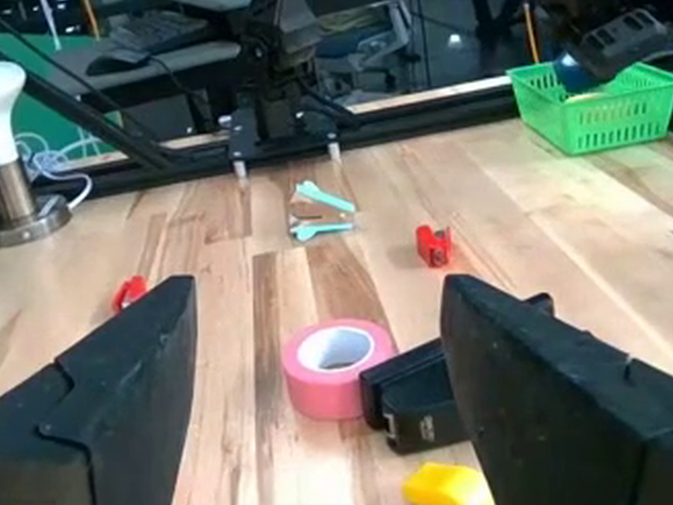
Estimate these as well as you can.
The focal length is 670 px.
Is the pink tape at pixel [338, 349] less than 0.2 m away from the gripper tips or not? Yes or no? No
